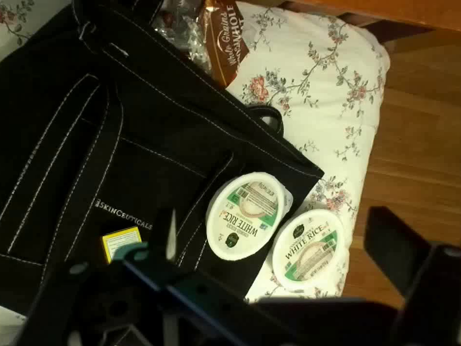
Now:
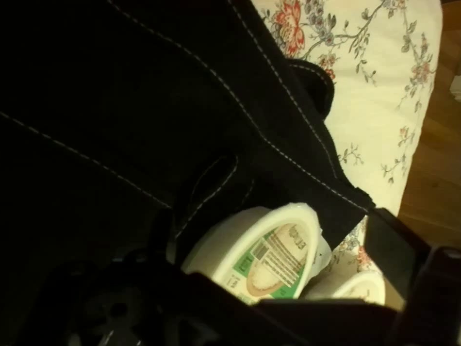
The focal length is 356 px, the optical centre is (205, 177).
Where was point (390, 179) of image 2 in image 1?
[344, 158]
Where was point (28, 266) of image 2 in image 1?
[151, 199]
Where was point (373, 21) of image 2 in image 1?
[311, 74]
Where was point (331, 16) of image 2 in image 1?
[282, 79]
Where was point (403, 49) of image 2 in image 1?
[338, 84]
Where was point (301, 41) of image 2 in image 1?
[266, 94]
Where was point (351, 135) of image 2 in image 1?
[306, 136]
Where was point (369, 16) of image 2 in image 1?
[308, 73]
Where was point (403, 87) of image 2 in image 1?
[341, 104]
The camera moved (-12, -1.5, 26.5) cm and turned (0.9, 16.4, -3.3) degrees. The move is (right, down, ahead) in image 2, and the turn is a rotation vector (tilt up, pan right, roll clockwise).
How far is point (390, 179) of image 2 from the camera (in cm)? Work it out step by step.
Match in image 1: (344, 158)
Lens distortion: small
Corrected for the turn = (344, 158) rotated by (-0.9, -16.4, 3.3) degrees = (236, 169)
Parallax in x = 236 - 390 = -154 px
Pixels from centre = 236 - 205 = 31 px
Depth = (focal length * move right - pixels from centre * move ahead) / parallax = (356 * (-12) - 31 * 26.5) / (-154) = (-4272 - 821.5) / (-154) = -5093.5 / (-154) = 33.1 cm
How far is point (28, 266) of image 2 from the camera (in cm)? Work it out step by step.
Match in image 1: (151, 199)
Lens distortion: small
Corrected for the turn = (151, 199) rotated by (-0.9, -16.4, 3.3) degrees = (37, 200)
Parallax in y = 200 - 266 = -66 px
Pixels from centre = 200 - 177 = 23 px
Depth = (focal length * move down - pixels from centre * move ahead) / parallax = (356 * (-1.5) - 23 * 26.5) / (-66) = (-534 - 609.5) / (-66) = -1143.5 / (-66) = 17.3 cm
